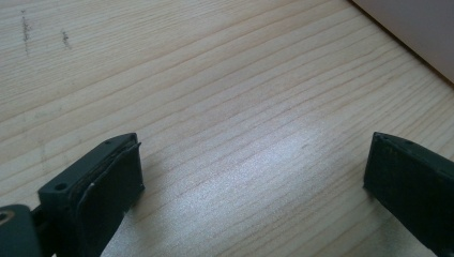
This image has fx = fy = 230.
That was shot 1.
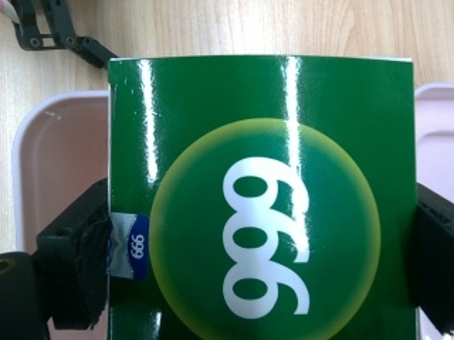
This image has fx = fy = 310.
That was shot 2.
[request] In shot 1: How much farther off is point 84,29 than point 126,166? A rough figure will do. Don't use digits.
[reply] Seven centimetres
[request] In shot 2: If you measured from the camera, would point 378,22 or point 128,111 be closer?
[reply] Point 128,111
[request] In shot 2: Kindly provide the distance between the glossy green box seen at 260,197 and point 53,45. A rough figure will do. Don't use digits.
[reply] Twenty-one centimetres
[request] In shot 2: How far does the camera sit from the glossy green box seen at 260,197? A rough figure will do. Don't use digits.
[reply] Seven centimetres
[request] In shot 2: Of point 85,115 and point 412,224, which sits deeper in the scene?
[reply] Point 85,115
